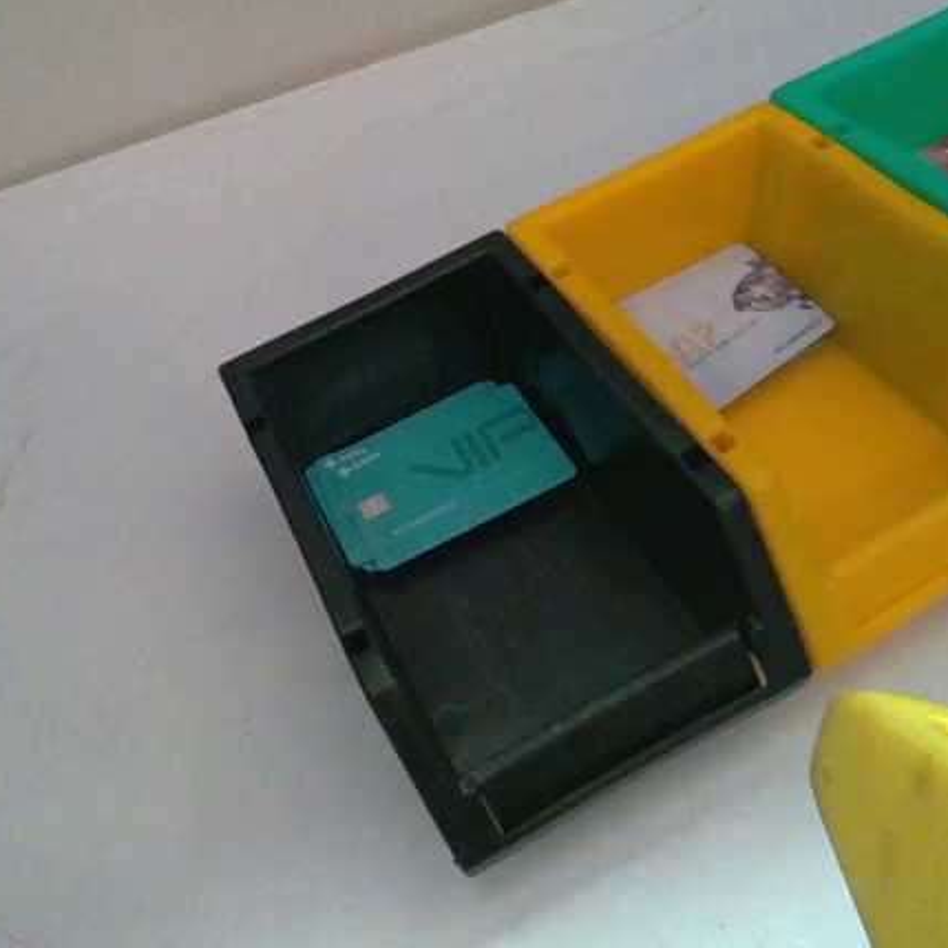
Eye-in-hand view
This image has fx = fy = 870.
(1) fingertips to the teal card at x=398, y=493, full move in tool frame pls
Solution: 1.1 cm to the right, 10.5 cm down and 22.9 cm forward.
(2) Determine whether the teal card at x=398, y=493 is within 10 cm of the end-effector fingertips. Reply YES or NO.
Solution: NO.
